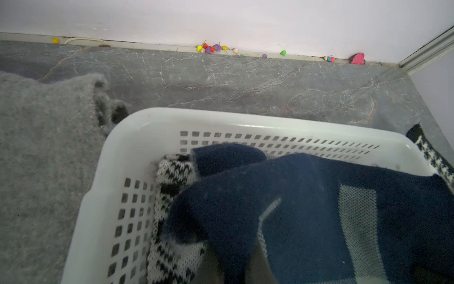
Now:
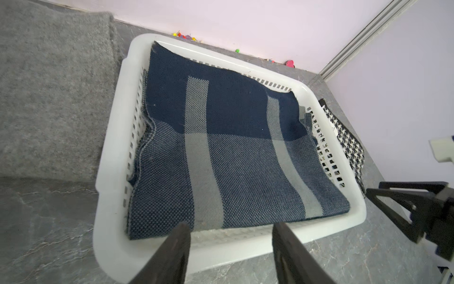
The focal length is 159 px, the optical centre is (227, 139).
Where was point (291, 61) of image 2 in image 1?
[361, 54]
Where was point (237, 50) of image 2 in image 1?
[283, 52]
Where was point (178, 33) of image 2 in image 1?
[204, 45]
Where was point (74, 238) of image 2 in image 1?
out of view
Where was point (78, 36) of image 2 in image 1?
[56, 124]
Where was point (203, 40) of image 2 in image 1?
[237, 48]
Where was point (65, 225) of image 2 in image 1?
out of view
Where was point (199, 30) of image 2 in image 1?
[231, 36]
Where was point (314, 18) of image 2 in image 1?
out of view
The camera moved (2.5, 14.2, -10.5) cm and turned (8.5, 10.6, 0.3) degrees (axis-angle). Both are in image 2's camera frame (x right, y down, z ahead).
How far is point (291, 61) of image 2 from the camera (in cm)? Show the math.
Match in image 1: (361, 54)
Lens distortion: small, but non-square pixels can throw off triangulation
Depth by eye ~ 61.8 cm
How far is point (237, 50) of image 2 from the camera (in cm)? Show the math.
Match in image 1: (283, 52)
Lens distortion: small, but non-square pixels can throw off triangulation
Depth by eye ~ 52.2 cm
